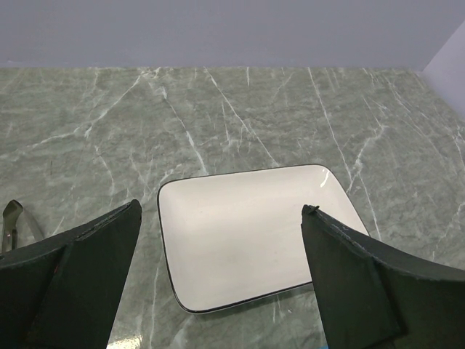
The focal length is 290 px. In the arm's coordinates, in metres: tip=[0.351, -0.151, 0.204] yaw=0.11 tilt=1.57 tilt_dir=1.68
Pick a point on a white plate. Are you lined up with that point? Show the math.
White plate: at (231, 233)
Where the gripper would land if it went straight down: (189, 298)
Gap right in the picture ≈ 0.042 m
Gap up in the picture ≈ 0.083 m
Picture right, in the arm's axes = (cos(yaw), sin(yaw)) = (cos(0.11), sin(0.11)) = (0.994, 0.110)
Picture up, in the arm's axes = (-sin(yaw), cos(yaw)) = (-0.110, 0.994)
Move = gap right × picture right + gap up × picture up = 0.042 × (0.994, 0.110) + 0.083 × (-0.110, 0.994) = (0.033, 0.087) m
New position = tip + move = (0.351, -0.151) + (0.033, 0.087) = (0.384, -0.064) m
Length of the move = √(0.033² + 0.087²) = 0.093 m
Lined up (within 0.02 m)? 0.093 ≥ 0.02, so no
